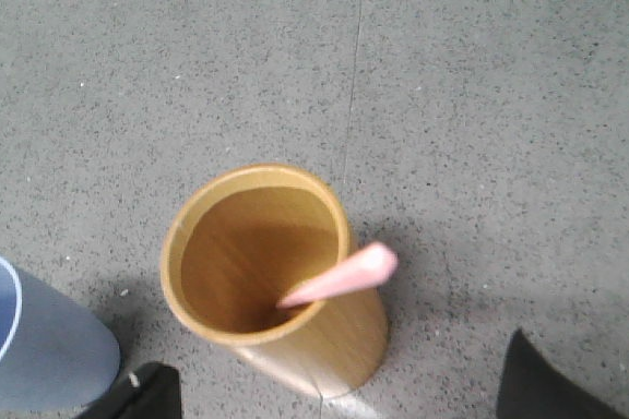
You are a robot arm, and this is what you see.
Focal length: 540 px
The cup near <265, 226> lies ahead of the gripper tips, along the gripper axis, by 16 cm.
Measured left/right from the fingertips, the cup near <265, 226> sits 3 cm to the left.
For pointing at the pale pink chopstick near <371, 264>, the required shift in the wrist image is up.
